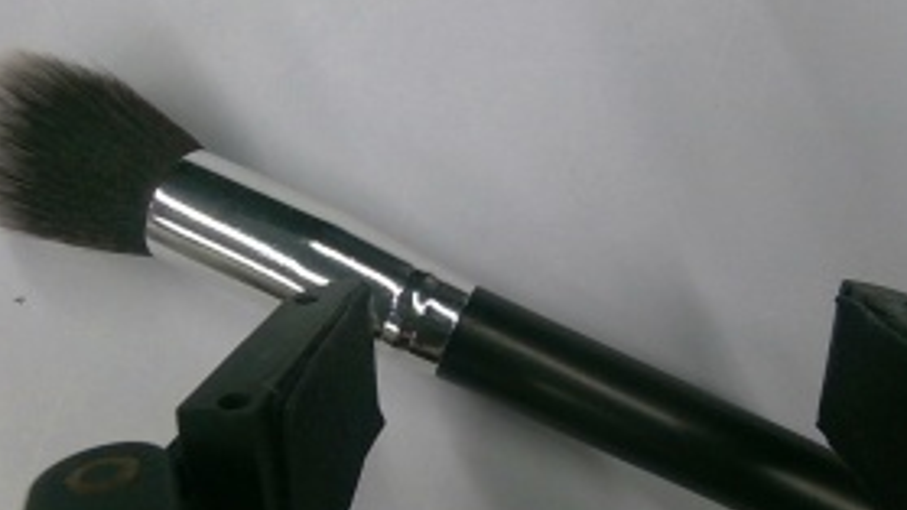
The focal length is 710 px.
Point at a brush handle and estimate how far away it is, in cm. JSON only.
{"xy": [596, 394], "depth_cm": 11.2}
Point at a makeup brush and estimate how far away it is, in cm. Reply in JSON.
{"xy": [89, 173], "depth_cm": 10.9}
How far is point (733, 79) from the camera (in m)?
0.130
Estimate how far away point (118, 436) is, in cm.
12.8
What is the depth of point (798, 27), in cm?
13.0
